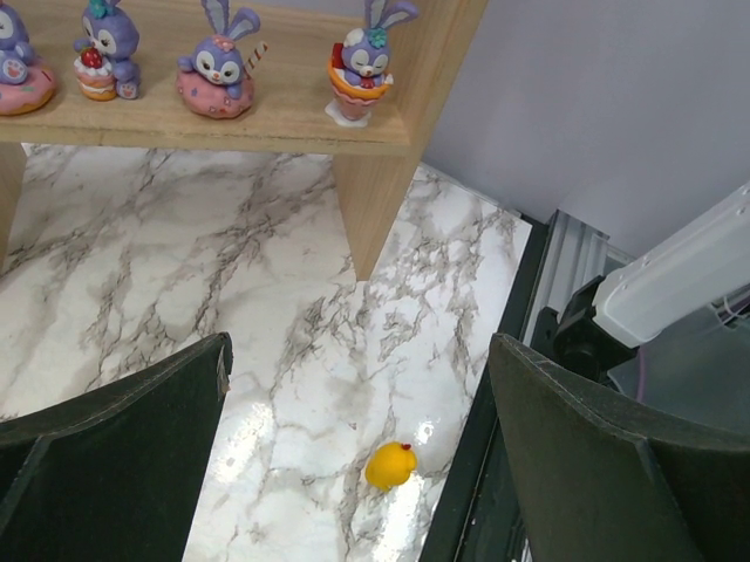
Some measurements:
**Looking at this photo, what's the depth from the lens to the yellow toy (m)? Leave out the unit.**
0.409

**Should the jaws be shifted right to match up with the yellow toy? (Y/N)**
Y

